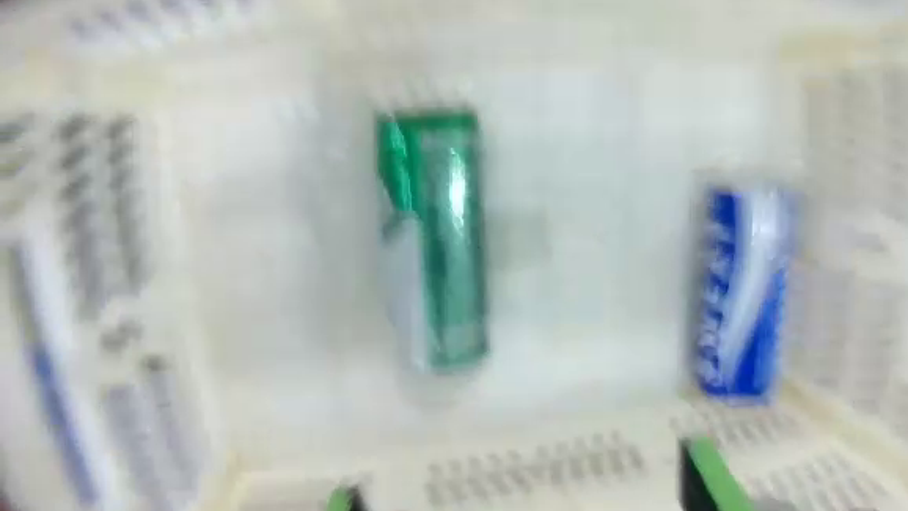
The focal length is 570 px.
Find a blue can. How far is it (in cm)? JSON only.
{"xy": [739, 290], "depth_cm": 30.5}
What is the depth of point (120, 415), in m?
0.197
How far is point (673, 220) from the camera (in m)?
0.334
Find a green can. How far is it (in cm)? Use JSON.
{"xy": [431, 241], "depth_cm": 26.6}
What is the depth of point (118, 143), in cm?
20.8
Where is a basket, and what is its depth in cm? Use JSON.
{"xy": [143, 258], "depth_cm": 23.4}
